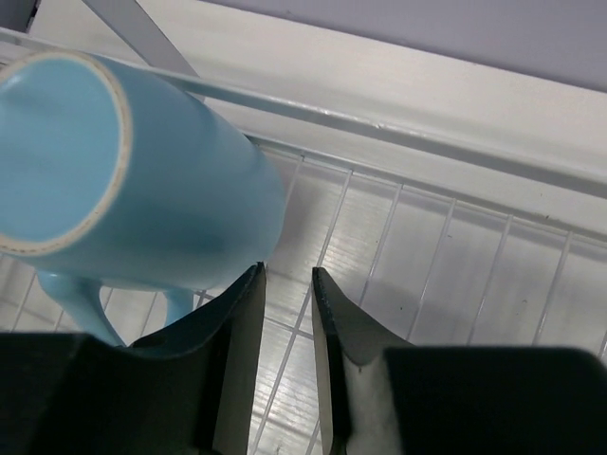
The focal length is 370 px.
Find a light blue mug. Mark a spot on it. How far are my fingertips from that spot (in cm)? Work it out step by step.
Where the fingertips would meet: pixel (287, 274), depth ≈ 14.9 cm
Light blue mug: pixel (134, 190), depth ≈ 10.5 cm
Ahead = object depth - fingertip depth = 10.5 - 14.9 = -4.4 cm
Right of the fingertips ≈ -4.2 cm
Down from the fingertips ≈ -2.9 cm
Straight-line distance = √(ahead² + right² + down²) = √((-4.4)² + (-4.2)² + (-2.9)²) = 6.7 cm
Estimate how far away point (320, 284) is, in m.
0.121
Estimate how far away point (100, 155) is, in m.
0.102
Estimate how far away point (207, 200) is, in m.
0.133
